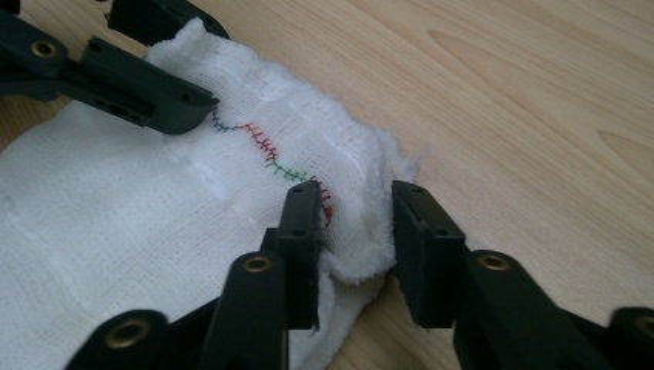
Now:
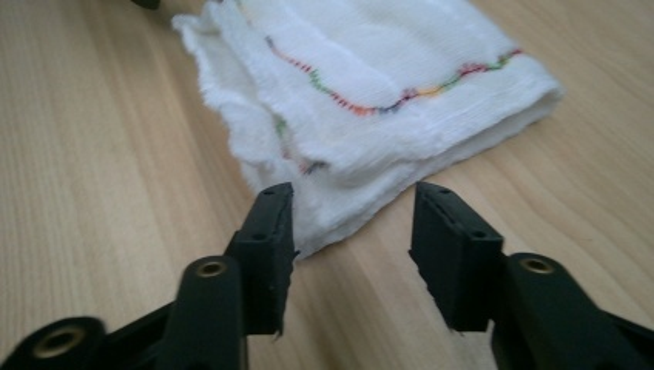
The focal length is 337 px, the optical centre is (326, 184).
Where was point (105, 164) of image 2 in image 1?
out of view
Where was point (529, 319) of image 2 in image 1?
on the gripper
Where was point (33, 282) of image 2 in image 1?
out of view
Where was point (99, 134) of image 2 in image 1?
out of view
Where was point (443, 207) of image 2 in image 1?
on the gripper
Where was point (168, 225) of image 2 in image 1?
out of view
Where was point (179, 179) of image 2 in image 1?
out of view
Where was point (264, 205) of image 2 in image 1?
on the gripper
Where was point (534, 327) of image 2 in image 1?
on the gripper
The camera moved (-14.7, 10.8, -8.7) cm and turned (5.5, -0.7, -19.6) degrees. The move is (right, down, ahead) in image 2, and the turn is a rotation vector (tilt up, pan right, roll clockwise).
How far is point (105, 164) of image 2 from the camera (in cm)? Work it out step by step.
In image 1: out of view, so can't triangulate
Estimated depth: about 14.5 cm
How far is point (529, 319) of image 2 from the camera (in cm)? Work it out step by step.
In image 1: it moves with the camera, so can't triangulate
Estimated depth: about 5.4 cm
